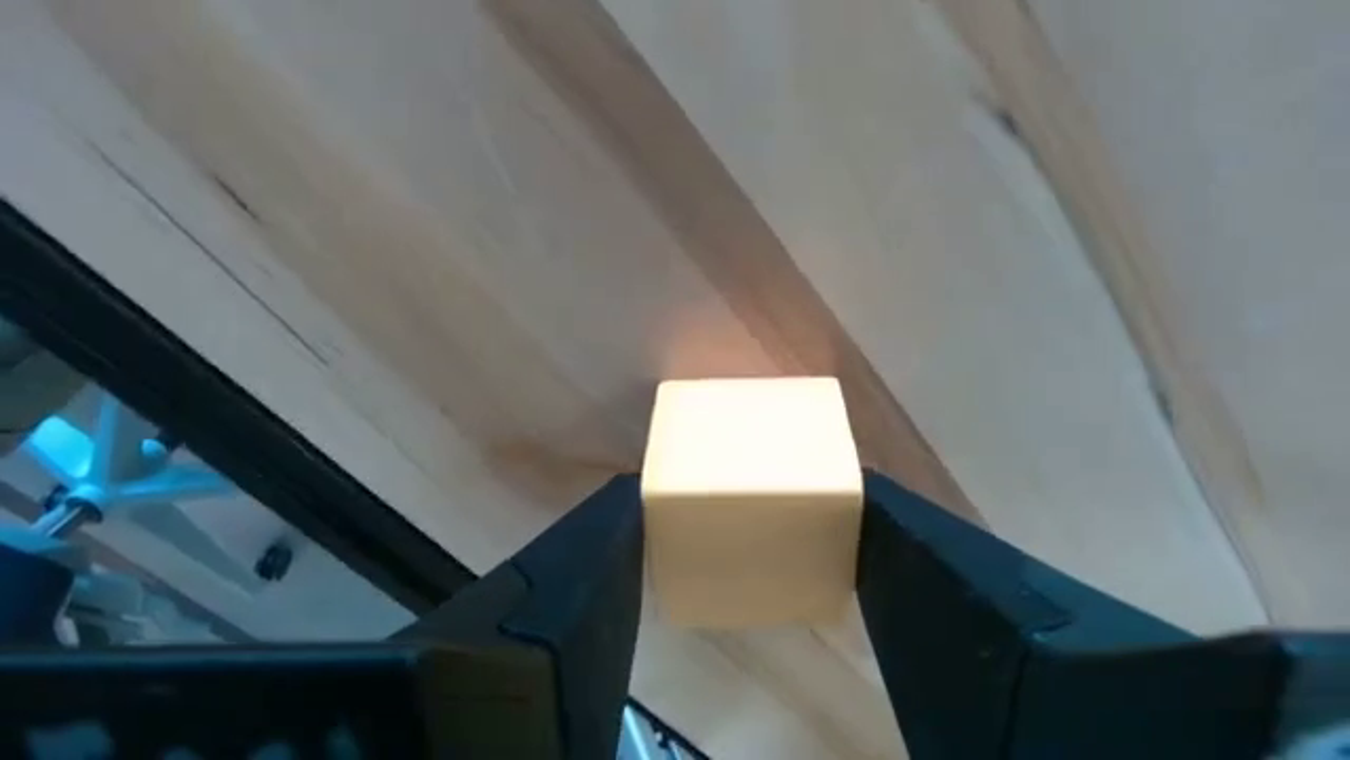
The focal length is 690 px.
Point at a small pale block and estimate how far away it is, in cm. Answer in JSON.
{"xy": [751, 473], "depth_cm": 9.4}
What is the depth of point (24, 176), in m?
0.111
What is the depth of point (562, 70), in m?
0.098
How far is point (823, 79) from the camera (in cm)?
9.7
